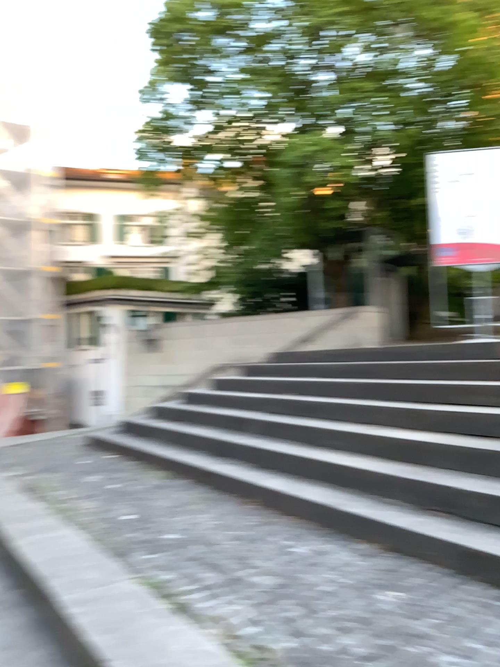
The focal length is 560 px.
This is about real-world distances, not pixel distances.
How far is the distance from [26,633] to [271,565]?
1.08 metres

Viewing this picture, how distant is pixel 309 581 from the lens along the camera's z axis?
2391mm

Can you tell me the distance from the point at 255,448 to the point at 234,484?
1.90 ft

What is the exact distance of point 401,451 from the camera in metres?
3.65

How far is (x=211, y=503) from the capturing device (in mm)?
3717

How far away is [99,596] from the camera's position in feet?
7.68

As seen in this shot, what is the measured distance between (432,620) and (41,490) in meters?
3.26

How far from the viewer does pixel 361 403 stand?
4.76m

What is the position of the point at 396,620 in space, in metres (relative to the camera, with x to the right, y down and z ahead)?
(0.53, 1.06, 2.01)

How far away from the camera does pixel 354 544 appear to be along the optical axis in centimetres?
282

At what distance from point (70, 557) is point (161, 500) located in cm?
101

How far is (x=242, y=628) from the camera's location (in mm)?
2014

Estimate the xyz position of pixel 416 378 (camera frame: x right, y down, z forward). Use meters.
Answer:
(1.45, 0.44, 4.82)

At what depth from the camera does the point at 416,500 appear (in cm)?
305

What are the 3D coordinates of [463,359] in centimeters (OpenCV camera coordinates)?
(183, 28, 477)

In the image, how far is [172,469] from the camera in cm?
486
